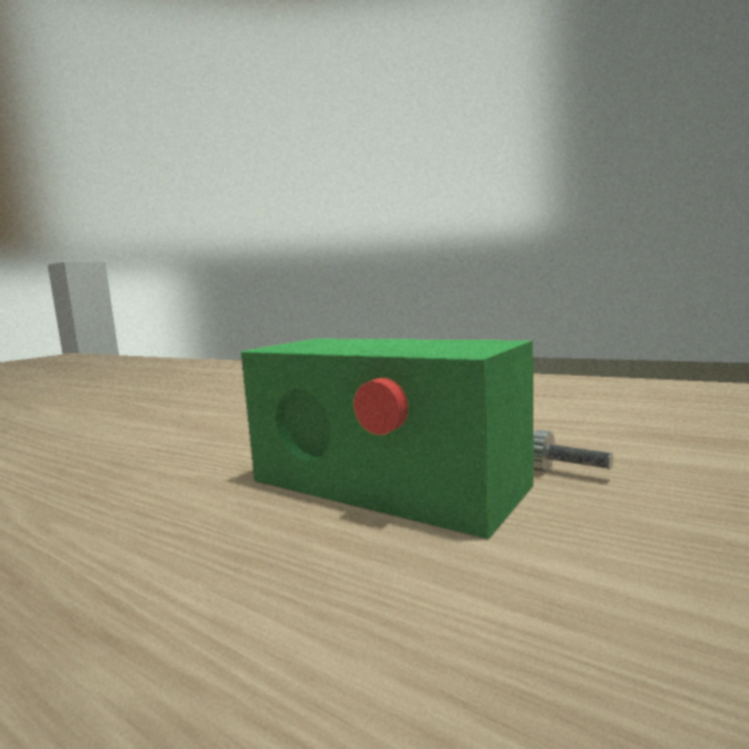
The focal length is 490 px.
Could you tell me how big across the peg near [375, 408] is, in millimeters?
25 millimeters
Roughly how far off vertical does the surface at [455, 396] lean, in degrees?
0°
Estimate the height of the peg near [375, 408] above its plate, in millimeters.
8 millimeters
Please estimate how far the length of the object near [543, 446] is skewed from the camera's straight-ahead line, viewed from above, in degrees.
52°
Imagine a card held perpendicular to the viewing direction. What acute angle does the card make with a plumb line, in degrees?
10°
